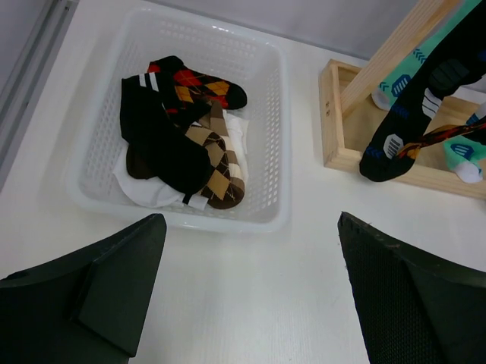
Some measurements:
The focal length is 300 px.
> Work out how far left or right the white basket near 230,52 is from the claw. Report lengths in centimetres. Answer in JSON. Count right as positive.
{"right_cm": -3.4}
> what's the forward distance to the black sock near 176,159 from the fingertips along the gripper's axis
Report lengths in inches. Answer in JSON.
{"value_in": 8.9}
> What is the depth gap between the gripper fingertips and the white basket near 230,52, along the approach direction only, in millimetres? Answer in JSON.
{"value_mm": 427}
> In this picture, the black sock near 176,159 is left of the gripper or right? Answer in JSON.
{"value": "left"}
